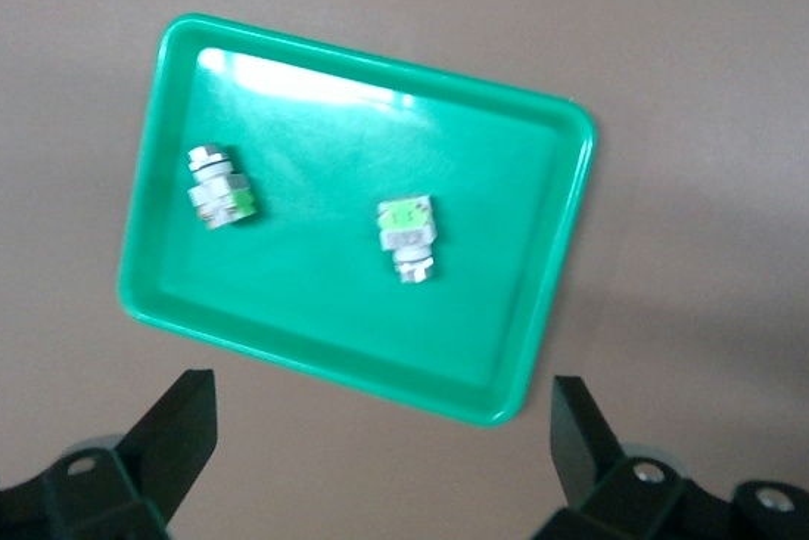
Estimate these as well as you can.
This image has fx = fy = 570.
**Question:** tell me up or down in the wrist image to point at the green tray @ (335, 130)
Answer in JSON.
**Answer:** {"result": "up"}

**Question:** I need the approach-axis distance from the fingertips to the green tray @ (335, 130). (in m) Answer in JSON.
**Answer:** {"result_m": 0.297}

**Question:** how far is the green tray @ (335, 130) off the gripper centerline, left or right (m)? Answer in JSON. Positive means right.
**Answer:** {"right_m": -0.057}

